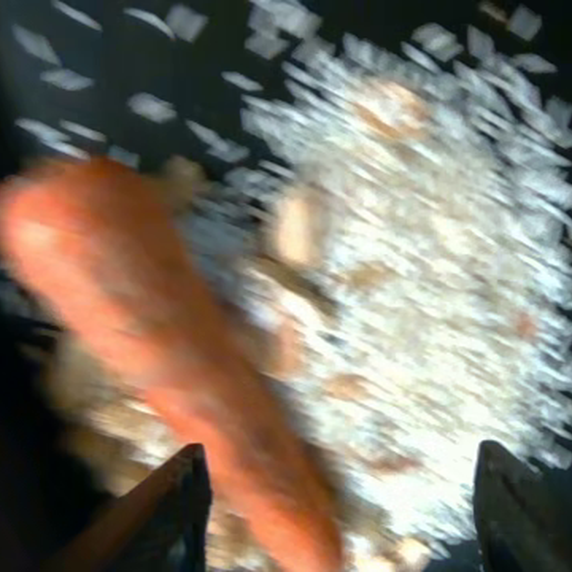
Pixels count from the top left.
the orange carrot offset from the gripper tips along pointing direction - 18 mm
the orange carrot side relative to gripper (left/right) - left
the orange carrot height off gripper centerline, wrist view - up: 39 mm
